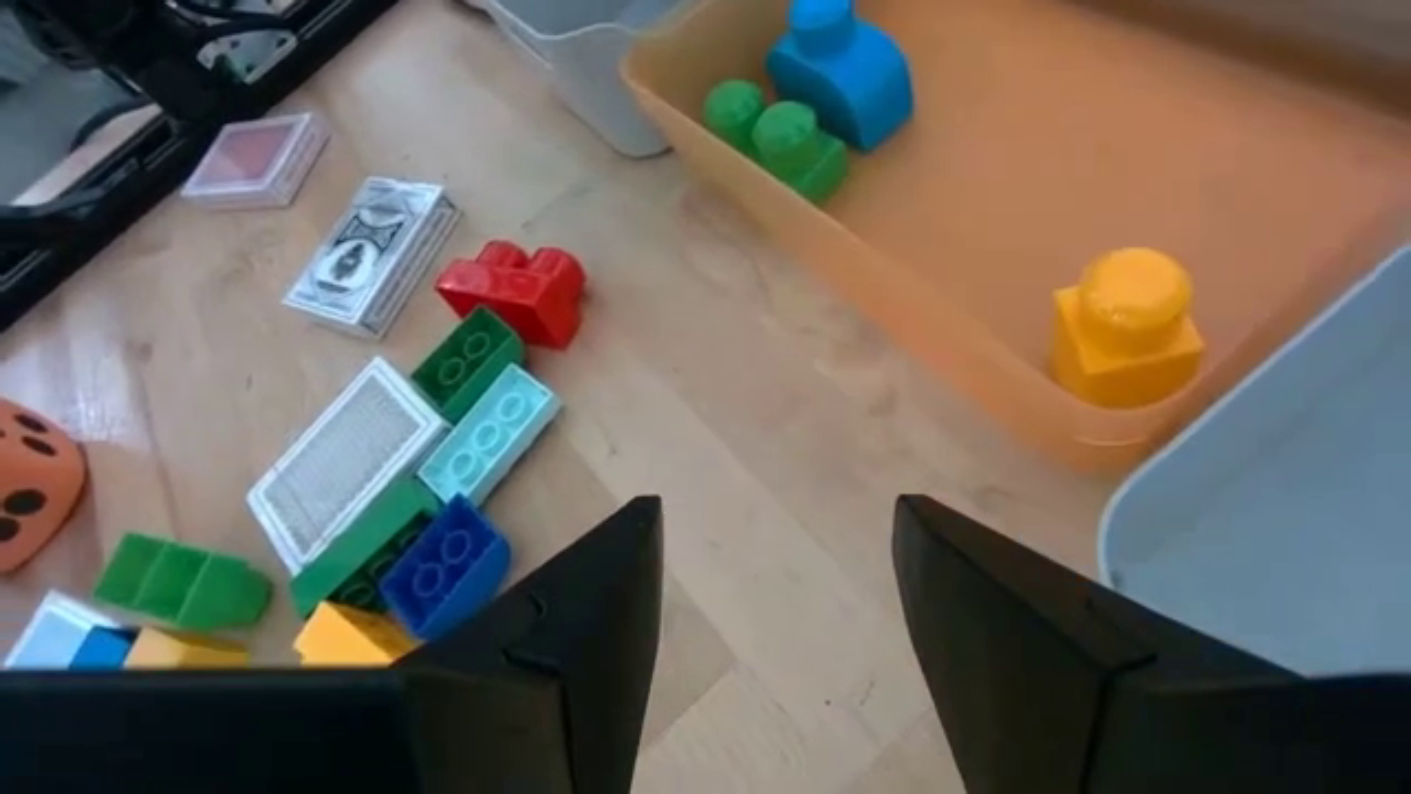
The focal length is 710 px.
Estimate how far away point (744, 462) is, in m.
0.271
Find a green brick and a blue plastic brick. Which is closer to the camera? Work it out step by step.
Green brick: pixel (481, 345), depth: about 32.3 cm
Blue plastic brick: pixel (444, 581), depth: about 26.9 cm
Depths: 26.9 < 32.3
Closer to the camera: blue plastic brick
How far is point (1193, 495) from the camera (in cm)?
19.4
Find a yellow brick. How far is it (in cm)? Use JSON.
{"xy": [349, 638], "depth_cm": 25.9}
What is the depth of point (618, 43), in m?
0.302
